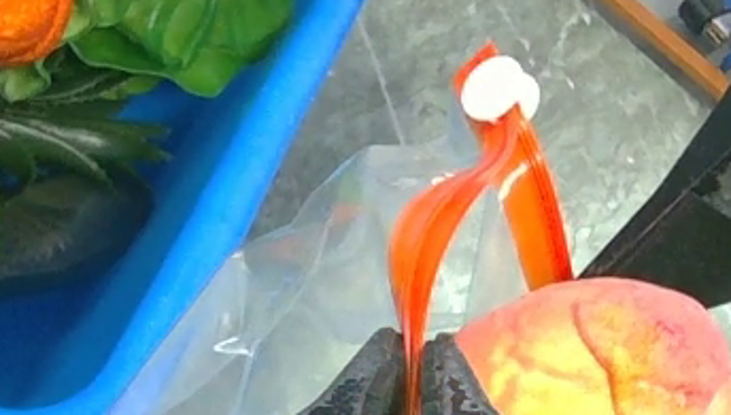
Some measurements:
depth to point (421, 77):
22.2in.
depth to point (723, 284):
8.2in.
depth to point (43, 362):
14.6in.
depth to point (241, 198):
12.2in.
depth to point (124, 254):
15.3in.
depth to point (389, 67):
21.9in.
